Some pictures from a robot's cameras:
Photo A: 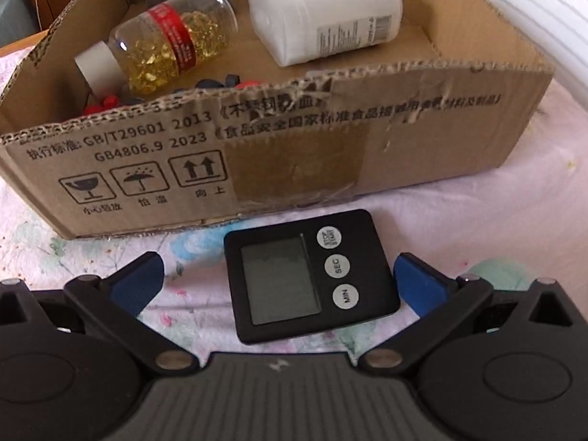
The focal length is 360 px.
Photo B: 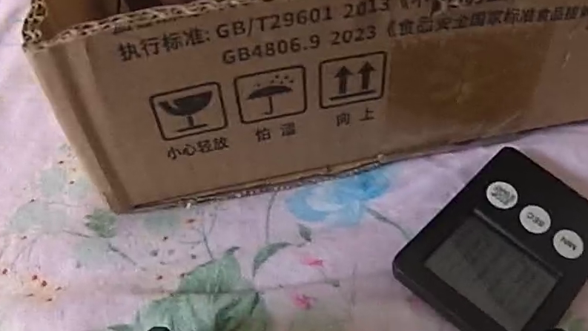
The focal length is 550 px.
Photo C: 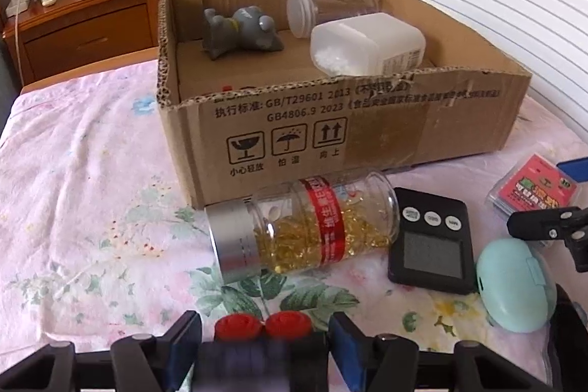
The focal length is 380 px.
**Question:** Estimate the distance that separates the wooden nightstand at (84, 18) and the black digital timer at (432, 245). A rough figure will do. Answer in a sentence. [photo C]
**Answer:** I'd say 105 cm.

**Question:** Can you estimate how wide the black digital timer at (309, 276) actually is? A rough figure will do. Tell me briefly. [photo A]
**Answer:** Maybe 7 cm.

